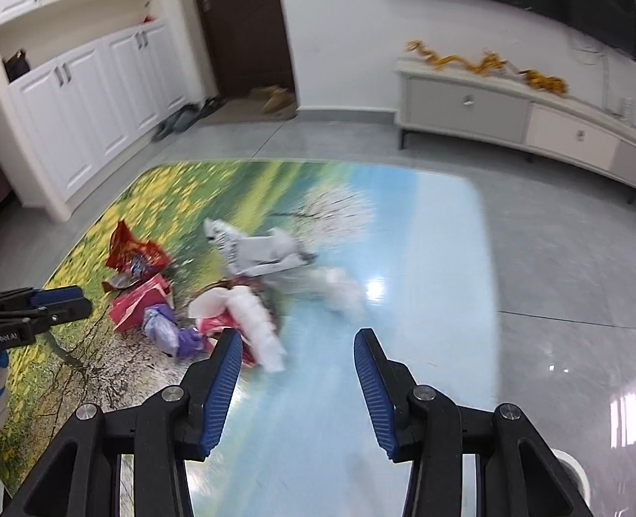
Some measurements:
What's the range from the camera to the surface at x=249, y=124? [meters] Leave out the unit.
1.802

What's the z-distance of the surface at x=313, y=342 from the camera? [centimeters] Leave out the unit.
24.2

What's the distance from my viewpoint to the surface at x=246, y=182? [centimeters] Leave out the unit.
41.9

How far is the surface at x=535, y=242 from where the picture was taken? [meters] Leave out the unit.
0.900

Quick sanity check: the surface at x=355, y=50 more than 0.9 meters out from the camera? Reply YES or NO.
YES

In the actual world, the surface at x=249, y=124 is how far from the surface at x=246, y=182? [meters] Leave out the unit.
1.616

